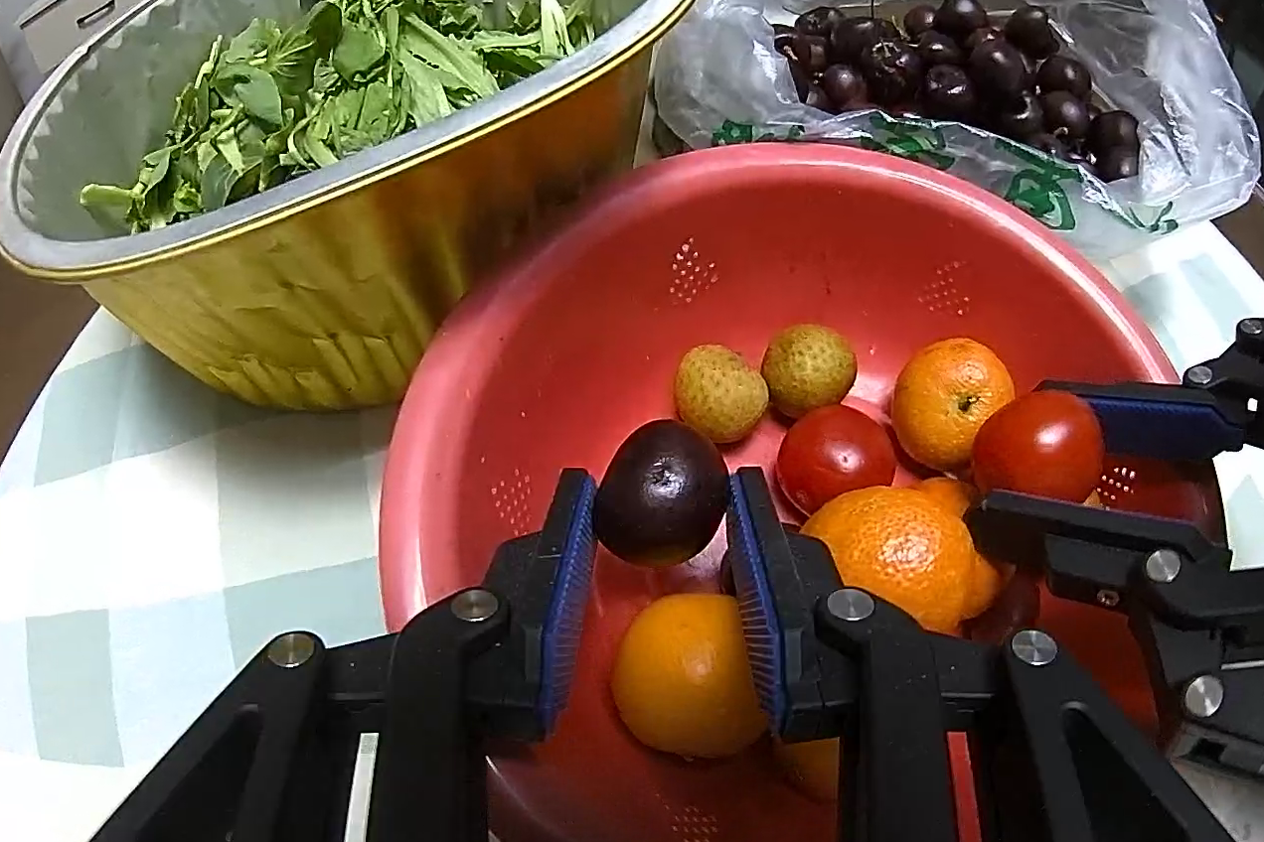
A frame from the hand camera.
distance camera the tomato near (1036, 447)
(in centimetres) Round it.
around 12 cm
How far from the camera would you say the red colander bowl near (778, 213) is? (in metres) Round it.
around 0.17 m
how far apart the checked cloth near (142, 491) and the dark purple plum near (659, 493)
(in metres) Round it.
around 0.18 m
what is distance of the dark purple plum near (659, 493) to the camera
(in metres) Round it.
around 0.11 m
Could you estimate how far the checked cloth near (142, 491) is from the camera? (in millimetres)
around 147 mm
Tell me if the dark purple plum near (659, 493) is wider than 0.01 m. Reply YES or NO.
YES
